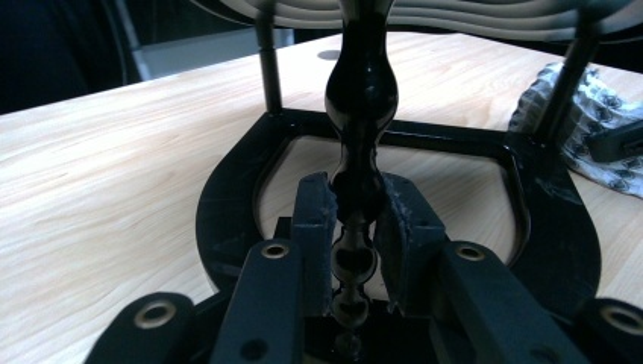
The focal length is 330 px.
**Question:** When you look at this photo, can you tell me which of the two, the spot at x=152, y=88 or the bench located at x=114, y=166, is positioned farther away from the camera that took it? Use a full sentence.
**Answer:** Between the spot at x=152, y=88 and the bench located at x=114, y=166, the object deeper in the scene is the spot at x=152, y=88.

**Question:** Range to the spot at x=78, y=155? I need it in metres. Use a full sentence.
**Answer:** Along the camera's viewing axis, the spot at x=78, y=155 is 0.303 metres out.

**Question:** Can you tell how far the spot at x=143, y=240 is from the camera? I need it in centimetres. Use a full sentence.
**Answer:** The spot at x=143, y=240 has a depth from the camera of 21.9 centimetres.

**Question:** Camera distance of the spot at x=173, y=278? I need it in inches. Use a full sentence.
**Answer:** The depth of the spot at x=173, y=278 is 7.7 inches.

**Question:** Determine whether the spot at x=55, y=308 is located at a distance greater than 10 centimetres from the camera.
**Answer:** yes

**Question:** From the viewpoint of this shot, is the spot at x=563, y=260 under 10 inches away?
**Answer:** yes

